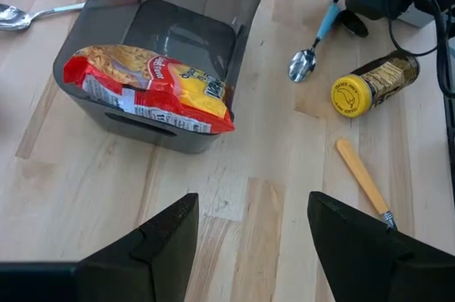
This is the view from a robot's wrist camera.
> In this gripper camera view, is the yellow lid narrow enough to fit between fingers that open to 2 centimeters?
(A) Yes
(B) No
B
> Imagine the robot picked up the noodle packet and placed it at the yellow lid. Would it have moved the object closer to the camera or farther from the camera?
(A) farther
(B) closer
A
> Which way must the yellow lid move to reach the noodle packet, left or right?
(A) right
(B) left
B
